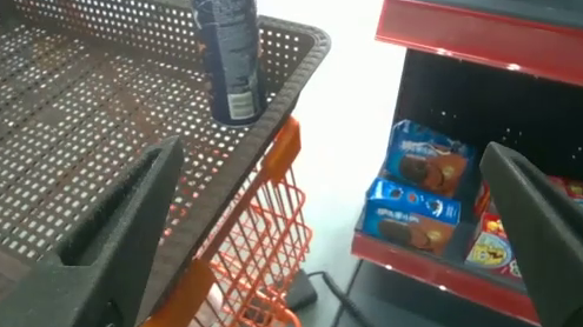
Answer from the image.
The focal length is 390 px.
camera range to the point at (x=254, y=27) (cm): 35.7
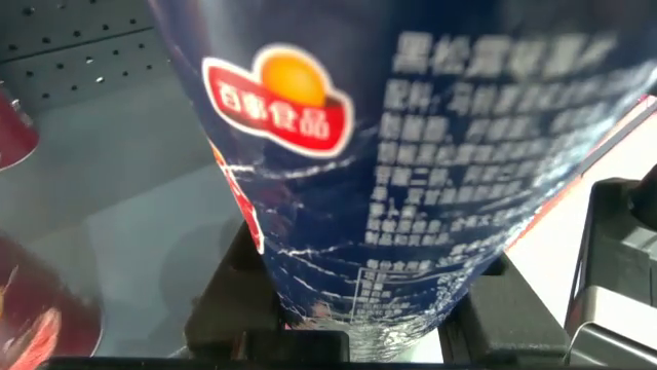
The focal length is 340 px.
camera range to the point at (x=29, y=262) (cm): 15.3
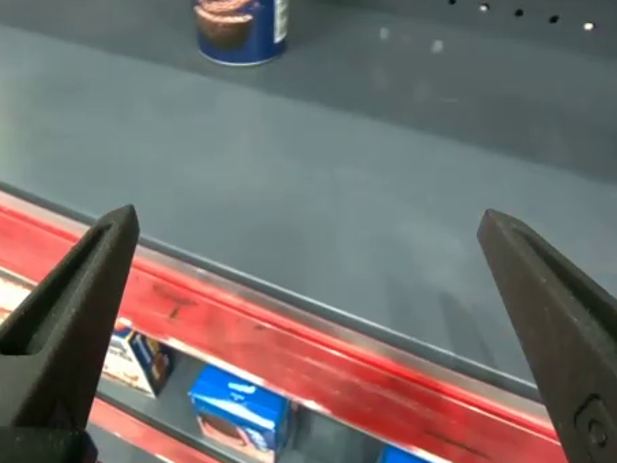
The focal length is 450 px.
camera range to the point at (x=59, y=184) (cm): 26.8
